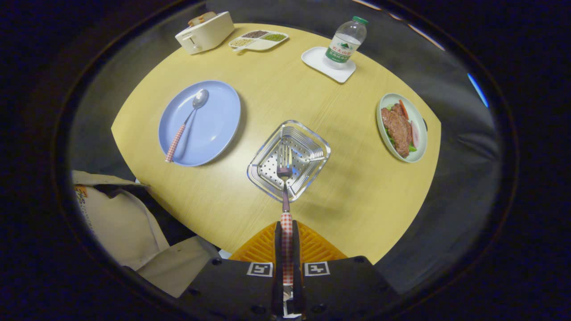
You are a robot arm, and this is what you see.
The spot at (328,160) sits 294 mm from the camera.
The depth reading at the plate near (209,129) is 270 mm.
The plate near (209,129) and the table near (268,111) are 134 mm apart.
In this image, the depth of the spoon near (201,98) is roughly 258 mm.
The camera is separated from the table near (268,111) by 288 mm.
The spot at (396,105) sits 278 mm from the camera.
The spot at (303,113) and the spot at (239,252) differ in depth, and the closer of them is the spot at (239,252).
